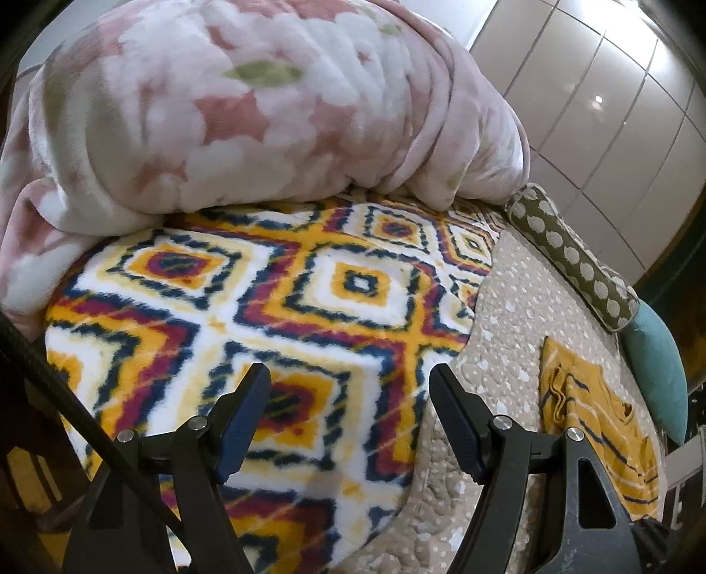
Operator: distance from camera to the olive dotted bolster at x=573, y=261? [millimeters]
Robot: Approx. 432 millimeters
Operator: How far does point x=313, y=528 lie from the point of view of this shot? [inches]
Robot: Approx. 3.8 inches
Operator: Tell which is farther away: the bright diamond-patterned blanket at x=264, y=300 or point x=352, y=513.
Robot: The bright diamond-patterned blanket at x=264, y=300
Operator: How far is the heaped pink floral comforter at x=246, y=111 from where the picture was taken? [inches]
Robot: Approx. 5.7 inches
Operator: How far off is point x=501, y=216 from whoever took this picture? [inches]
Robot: Approx. 21.6 inches
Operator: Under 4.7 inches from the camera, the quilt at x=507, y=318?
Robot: Nope
